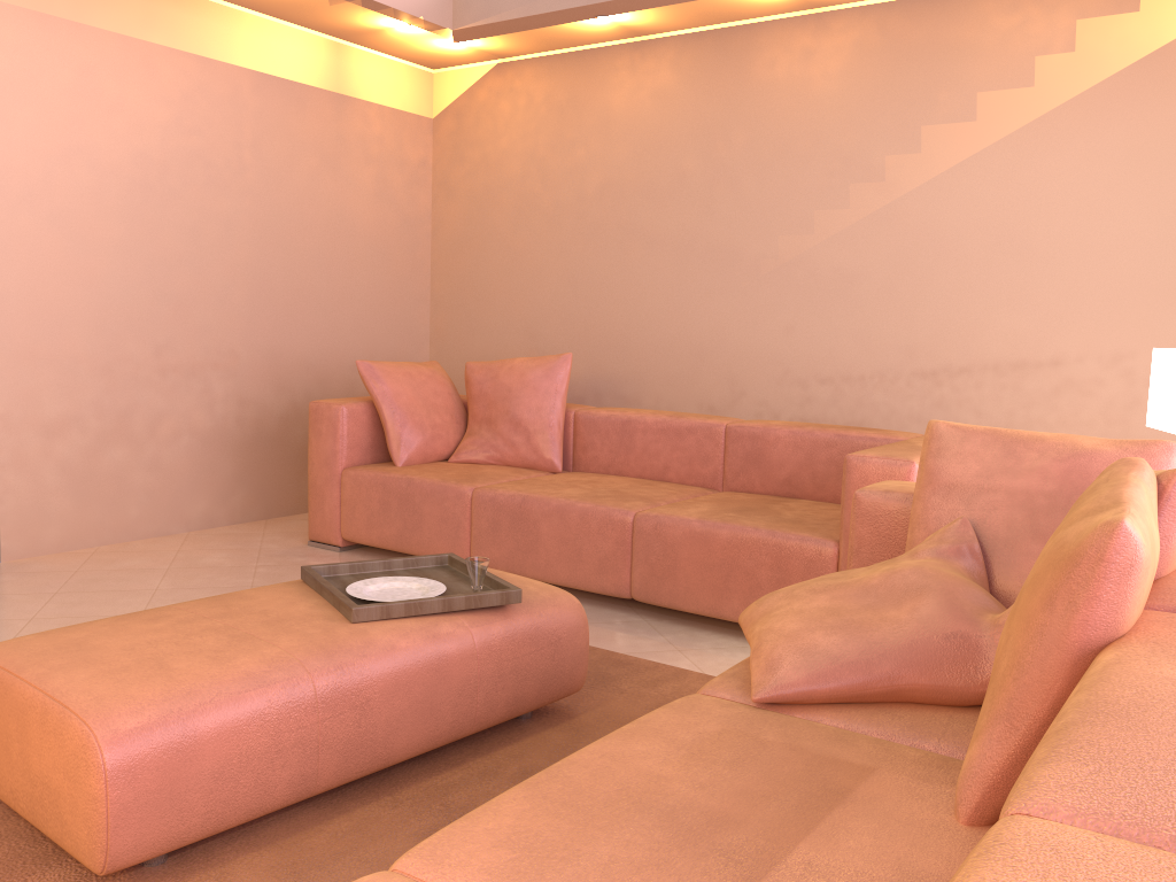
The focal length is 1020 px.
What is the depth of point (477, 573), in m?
2.470
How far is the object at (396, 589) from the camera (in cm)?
248.0
